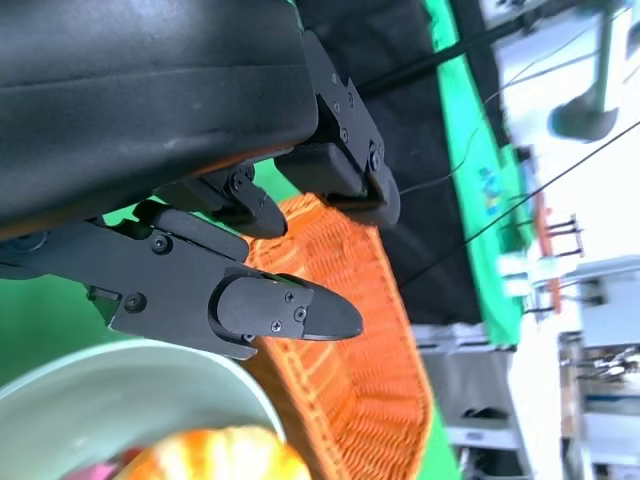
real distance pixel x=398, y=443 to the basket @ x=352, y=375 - 0.084 meters.
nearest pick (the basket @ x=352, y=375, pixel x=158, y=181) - Pixel x=158, y=181.
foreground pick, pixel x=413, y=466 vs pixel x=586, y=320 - Pixel x=413, y=466.
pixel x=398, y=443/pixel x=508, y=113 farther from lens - Pixel x=508, y=113.
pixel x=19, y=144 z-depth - 0.051 meters.
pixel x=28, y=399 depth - 0.163 meters.
